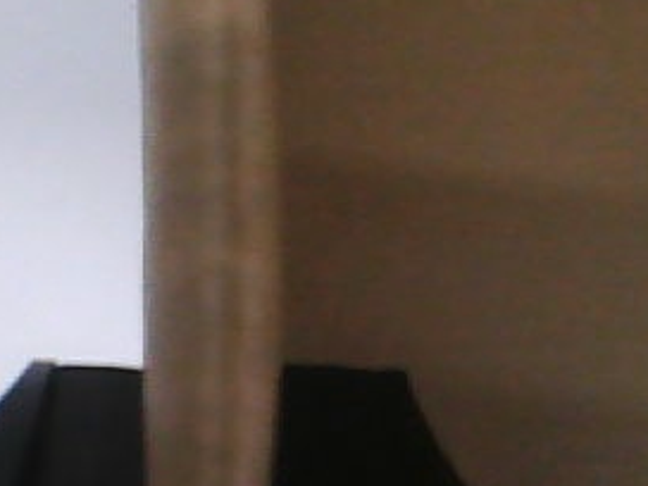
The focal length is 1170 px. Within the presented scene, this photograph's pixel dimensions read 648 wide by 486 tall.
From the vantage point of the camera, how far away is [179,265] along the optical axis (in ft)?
0.244

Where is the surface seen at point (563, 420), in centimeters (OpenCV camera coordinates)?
(5.9, 4.4, 30.6)

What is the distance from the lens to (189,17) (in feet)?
0.243

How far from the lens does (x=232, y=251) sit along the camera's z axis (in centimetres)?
7.3

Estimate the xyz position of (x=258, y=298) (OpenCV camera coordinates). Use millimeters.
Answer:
(-4, 4, 74)

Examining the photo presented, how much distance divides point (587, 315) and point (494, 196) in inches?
1.51

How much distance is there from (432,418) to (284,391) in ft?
0.667

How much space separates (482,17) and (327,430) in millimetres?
231

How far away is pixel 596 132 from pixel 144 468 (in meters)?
0.250

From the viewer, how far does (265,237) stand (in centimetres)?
7.4

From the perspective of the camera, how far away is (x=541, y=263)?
1.036 feet

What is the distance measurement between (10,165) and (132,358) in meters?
0.078

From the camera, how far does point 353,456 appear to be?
9.7 centimetres

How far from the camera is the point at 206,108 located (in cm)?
7.4

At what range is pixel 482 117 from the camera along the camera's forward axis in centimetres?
31.4

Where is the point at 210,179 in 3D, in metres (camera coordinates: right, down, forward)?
(-0.007, -0.004, 0.074)

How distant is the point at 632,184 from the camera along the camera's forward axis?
1.065 feet
